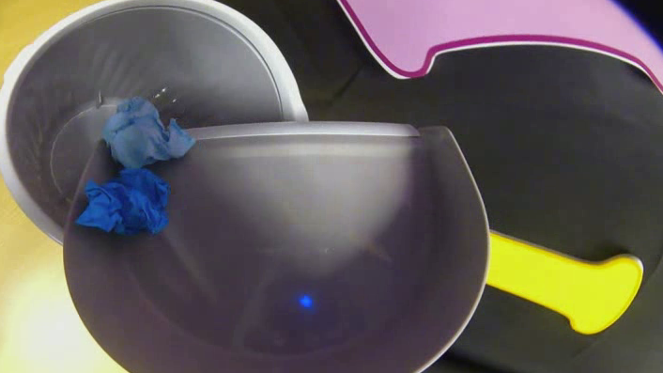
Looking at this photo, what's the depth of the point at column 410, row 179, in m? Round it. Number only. 0.18
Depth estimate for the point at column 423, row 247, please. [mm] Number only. 165
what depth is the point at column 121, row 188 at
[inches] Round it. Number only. 5
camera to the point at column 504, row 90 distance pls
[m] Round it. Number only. 0.20
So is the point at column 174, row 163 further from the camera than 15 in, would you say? No
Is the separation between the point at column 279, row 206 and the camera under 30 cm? Yes
